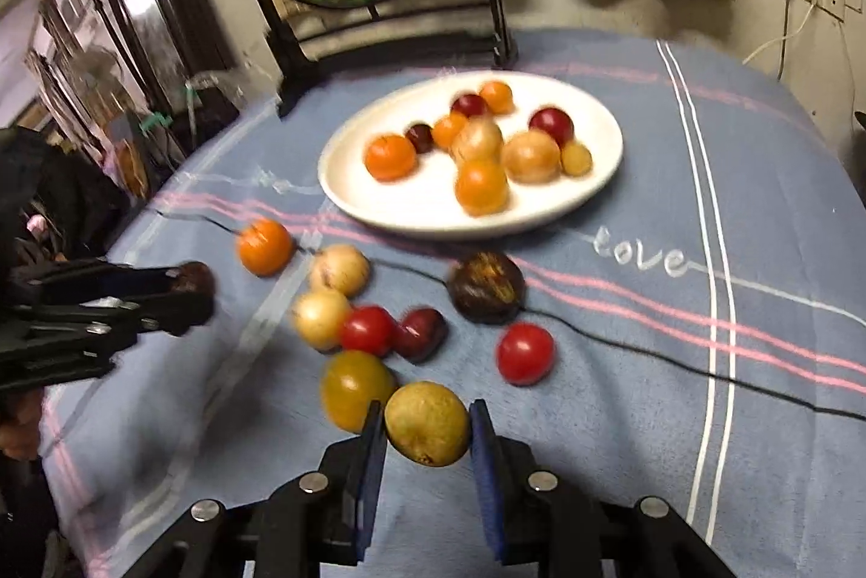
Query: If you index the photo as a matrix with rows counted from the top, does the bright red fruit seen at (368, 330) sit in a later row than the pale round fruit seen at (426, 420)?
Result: no
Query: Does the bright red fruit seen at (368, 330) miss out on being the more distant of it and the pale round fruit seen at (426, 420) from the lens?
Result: no
